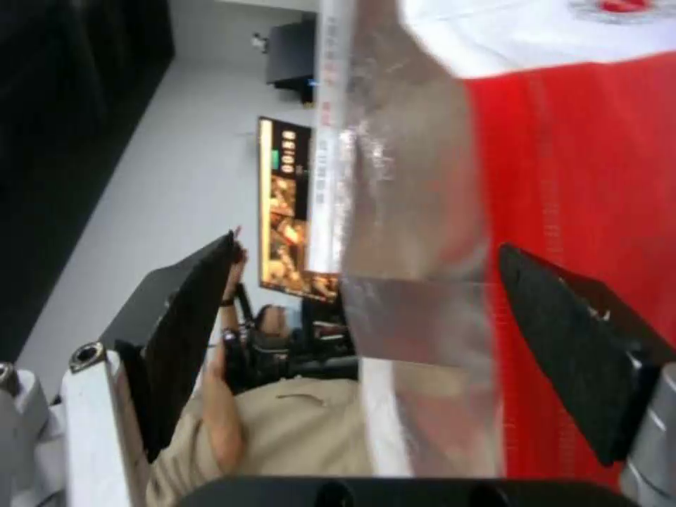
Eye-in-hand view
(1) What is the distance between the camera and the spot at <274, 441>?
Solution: 0.803 m
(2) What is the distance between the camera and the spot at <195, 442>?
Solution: 0.702 m
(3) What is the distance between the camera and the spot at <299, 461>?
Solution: 0.788 m
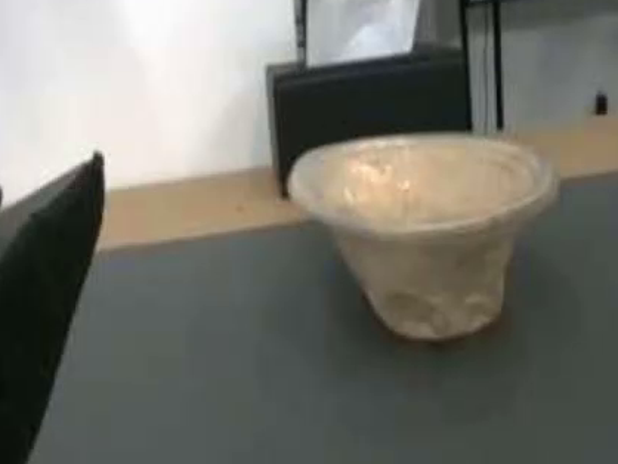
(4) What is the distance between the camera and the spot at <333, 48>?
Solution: 0.762 m
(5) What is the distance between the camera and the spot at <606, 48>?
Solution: 3.179 m
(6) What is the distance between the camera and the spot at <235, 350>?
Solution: 0.447 m
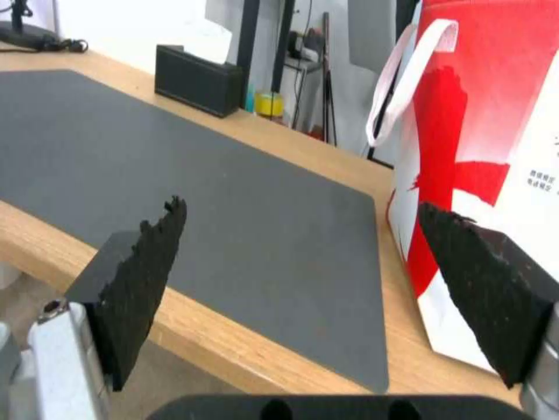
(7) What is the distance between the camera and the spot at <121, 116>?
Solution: 0.581 m
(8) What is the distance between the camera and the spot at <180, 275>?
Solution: 0.307 m
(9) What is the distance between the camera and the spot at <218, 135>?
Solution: 0.635 m
